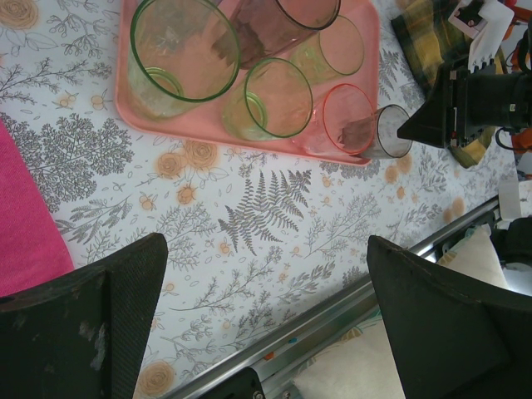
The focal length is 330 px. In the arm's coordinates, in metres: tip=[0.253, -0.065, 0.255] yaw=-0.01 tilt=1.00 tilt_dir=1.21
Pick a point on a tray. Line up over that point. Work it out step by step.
Tray: at (200, 124)
Spot straight below the gripper: (164, 224)
Offset right in the image ≈ 0.040 m
Offset up in the image ≈ 0.118 m
Image right, in the arm's axes = (cos(yaw), sin(yaw)) = (cos(-0.01), sin(-0.01)) = (1.000, -0.010)
Image up, in the arm's axes = (-sin(yaw), cos(yaw)) = (0.010, 1.000)
Move = offset right × image right + offset up × image up = 0.040 × (1.000, -0.010) + 0.118 × (0.010, 1.000) = (0.041, 0.118) m
Goal = tip + move = (0.253, -0.065) + (0.041, 0.118) = (0.294, 0.053) m
Distance to move = √(0.041² + 0.118²) = 0.125 m
Lined up before the move (within 0.02 m)? 0.125 ≥ 0.02, so no
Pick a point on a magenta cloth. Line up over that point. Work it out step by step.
Magenta cloth: at (34, 253)
Spot straight below the gripper: (164, 224)
Offset right in the image ≈ -0.119 m
Offset up in the image ≈ -0.024 m
Image right, in the arm's axes = (cos(yaw), sin(yaw)) = (cos(-0.01), sin(-0.01)) = (1.000, -0.010)
Image up, in the arm's axes = (-sin(yaw), cos(yaw)) = (0.010, 1.000)
Move = offset right × image right + offset up × image up = -0.119 × (1.000, -0.010) + (-0.024) × (0.010, 1.000) = (-0.119, -0.023) m
Goal = tip + move = (0.253, -0.065) + (-0.119, -0.023) = (0.134, -0.088) m
Distance to move = √((-0.119)² + (-0.023)²) = 0.121 m
Lined up before the move (within 0.02 m)? 0.121 ≥ 0.02, so no
